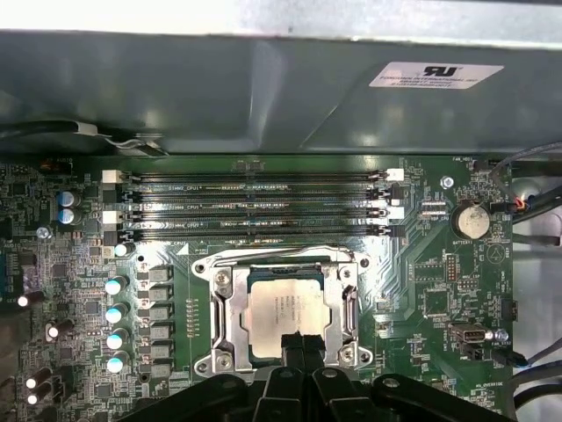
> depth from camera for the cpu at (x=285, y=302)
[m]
0.193 m
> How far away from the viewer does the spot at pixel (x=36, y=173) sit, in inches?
7.4 in
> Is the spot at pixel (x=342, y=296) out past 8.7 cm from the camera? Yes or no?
Yes
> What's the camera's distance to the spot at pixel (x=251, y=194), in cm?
19.8 cm
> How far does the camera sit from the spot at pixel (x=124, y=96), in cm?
11.0 cm
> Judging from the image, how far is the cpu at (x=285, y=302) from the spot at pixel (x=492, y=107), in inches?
5.3 in
